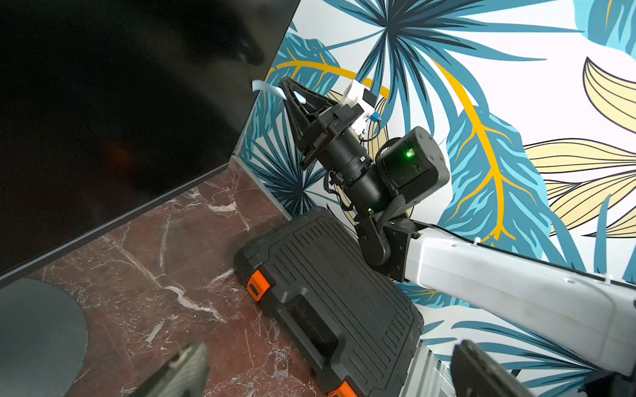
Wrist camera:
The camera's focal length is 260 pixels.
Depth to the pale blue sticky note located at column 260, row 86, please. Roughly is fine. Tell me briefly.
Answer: Looks like 35 cm.
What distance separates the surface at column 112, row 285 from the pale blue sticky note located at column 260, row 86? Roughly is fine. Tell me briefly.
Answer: 36 cm or so.
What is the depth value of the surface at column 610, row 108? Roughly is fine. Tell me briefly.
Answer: Somewhere near 35 cm.
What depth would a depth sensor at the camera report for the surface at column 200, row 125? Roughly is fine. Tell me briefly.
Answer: Approximately 30 cm.
